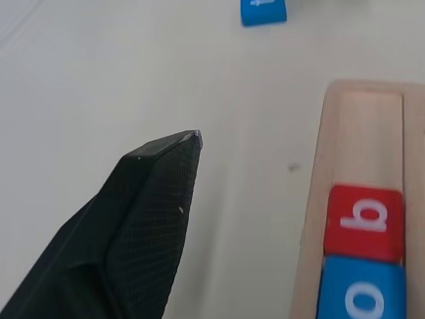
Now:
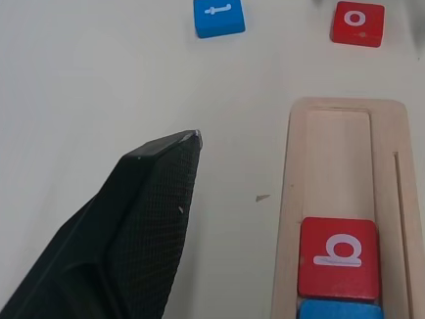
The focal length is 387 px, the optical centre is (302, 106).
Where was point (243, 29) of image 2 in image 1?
[285, 19]
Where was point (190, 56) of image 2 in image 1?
[236, 43]
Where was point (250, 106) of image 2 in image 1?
[288, 86]
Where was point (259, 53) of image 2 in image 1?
[299, 41]
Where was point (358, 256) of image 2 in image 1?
[384, 222]
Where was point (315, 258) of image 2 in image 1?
[342, 221]
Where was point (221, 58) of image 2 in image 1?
[264, 45]
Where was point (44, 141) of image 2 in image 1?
[105, 112]
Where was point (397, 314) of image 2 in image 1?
[419, 277]
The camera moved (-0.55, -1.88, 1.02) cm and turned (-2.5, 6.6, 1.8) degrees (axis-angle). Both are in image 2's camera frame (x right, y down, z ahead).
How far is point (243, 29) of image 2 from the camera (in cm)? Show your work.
Same point in image 1: (285, 19)
Lens distortion: small
With the camera's turn undone = (285, 19) rotated by (2.5, -6.6, -1.8) degrees = (236, 1)
Disparity in y = 1 - 29 = -28 px
Pixels from centre = 1 - 106 = -105 px
Depth = (focal length * move down - pixels from centre * move ahead) / disparity = (387 * (-1.88) - (-105) * 1.02) / (-28) = (-727.56 - (-107.1)) / (-28) = -620.46 / (-28) = 22.2 cm
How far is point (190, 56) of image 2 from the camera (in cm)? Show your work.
Same point in image 1: (236, 43)
Lens distortion: small
With the camera's turn undone = (236, 43) rotated by (2.5, -6.6, -1.8) degrees = (186, 26)
Disparity in y = 26 - 56 = -30 px
Pixels from centre = 26 - 106 = -80 px
Depth = (focal length * move down - pixels from centre * move ahead) / disparity = (387 * (-1.88) - (-80) * 1.02) / (-30) = (-727.56 - (-81.6)) / (-30) = -645.96 / (-30) = 21.5 cm
